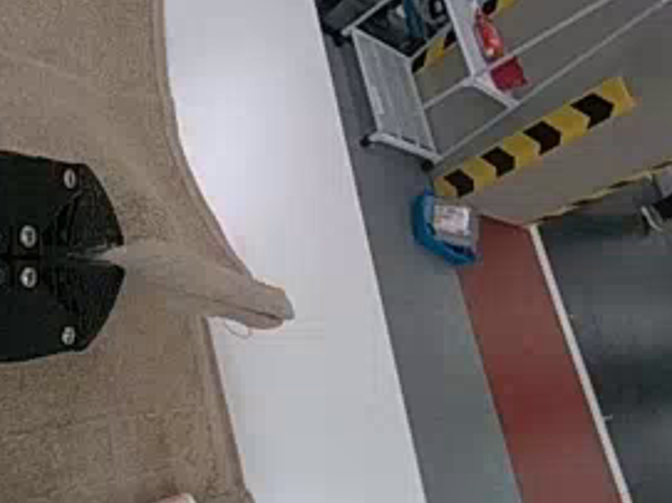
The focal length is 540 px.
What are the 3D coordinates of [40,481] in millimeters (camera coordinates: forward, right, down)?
(246, -141, 110)

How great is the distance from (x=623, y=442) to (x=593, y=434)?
30.8cm

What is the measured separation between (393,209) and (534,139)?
0.596 meters

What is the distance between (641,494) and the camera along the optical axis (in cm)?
261.7

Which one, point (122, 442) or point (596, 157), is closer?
point (122, 442)

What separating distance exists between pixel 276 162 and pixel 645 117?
6.565 ft

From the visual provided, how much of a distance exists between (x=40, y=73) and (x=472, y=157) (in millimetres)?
2095

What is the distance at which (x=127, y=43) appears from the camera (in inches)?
14.53

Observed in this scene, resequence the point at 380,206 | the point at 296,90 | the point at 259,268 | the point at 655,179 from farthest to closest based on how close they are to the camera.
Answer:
the point at 655,179 > the point at 380,206 > the point at 296,90 > the point at 259,268

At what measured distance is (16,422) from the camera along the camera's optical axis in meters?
0.246

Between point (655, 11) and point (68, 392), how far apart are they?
2108 mm

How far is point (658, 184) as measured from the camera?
19.043ft

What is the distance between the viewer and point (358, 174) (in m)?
2.016

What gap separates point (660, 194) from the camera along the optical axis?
5.691m

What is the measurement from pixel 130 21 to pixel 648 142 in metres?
2.318

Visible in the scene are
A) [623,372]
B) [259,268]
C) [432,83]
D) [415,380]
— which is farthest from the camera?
[623,372]

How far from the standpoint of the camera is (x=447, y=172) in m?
2.325

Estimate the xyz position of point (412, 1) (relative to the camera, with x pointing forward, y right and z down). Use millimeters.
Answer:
(2548, 355, -1177)

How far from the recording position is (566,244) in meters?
3.268

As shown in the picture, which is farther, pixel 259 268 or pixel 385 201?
pixel 385 201

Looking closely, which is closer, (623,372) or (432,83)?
(432,83)

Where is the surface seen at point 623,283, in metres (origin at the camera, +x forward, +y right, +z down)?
(3.720, 1.920, 0.217)

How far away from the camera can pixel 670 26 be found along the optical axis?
178.3 centimetres
